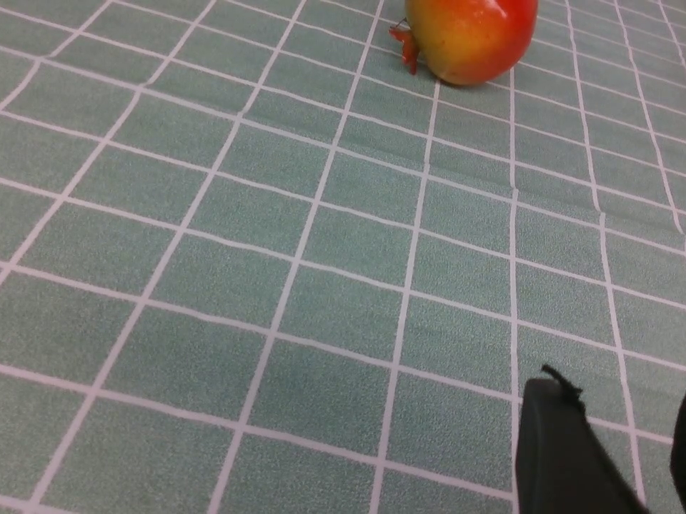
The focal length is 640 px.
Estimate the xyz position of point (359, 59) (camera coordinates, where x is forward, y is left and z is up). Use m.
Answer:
(0.384, -0.010, 0.117)

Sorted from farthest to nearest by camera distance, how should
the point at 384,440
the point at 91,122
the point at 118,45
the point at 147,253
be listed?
1. the point at 118,45
2. the point at 91,122
3. the point at 147,253
4. the point at 384,440

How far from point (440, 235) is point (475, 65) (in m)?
0.126

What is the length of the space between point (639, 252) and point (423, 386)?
154mm

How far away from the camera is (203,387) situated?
217mm

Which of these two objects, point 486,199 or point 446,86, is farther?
point 446,86

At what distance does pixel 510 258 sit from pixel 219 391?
0.484 feet

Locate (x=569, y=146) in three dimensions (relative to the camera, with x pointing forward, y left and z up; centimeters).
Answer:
(37.4, -13.2, 6.5)

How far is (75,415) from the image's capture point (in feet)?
0.662

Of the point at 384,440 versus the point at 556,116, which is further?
the point at 556,116

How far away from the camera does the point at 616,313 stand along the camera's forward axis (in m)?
0.286

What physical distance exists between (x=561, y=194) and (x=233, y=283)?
0.615 feet

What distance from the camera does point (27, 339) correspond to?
0.215 metres

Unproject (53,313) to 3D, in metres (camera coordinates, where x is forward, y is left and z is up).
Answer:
(0.223, 0.097, -0.019)

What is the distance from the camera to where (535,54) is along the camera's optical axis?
444 millimetres

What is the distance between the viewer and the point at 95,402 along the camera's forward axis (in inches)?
8.09

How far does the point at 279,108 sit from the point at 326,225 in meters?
0.085

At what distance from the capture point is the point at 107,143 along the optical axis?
0.283 m

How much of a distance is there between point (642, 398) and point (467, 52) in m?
0.205

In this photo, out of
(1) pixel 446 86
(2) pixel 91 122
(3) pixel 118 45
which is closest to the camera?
(2) pixel 91 122

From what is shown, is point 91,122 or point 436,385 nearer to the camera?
point 436,385

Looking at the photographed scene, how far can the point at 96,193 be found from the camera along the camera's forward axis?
26.3 centimetres

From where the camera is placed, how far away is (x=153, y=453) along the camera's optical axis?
0.654ft
